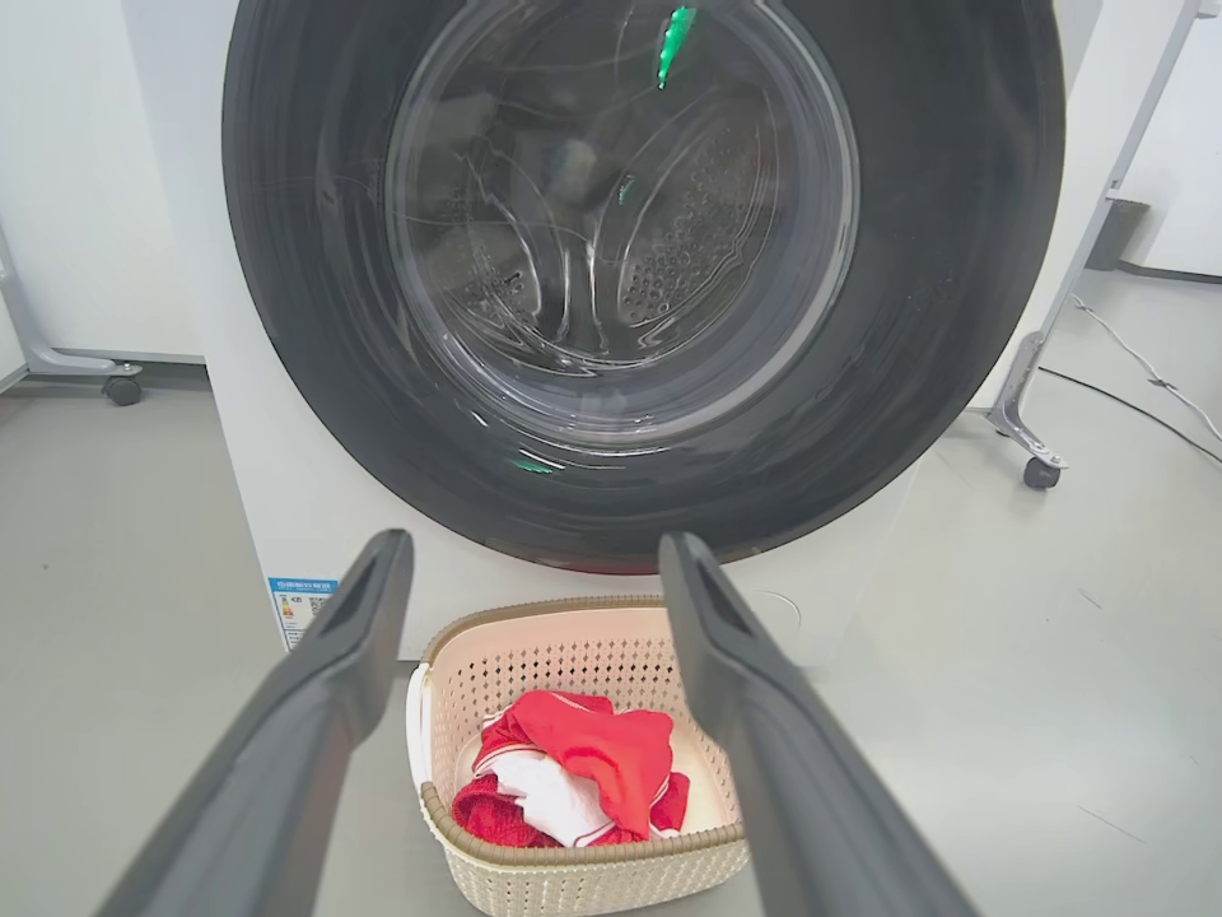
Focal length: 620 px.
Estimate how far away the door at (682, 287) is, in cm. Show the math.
Actual span ≈ 46.5 cm
Edges: (248, 287), (1031, 287)
Span in pixels = 1031 − 248 = 783 px
Distance = focal length × actual span ÷ span in pixels = 620 × 46.5 ÷ 783 = 36.8 cm
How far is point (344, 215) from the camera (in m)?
0.40
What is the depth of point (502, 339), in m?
0.48
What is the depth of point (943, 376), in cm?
36.5
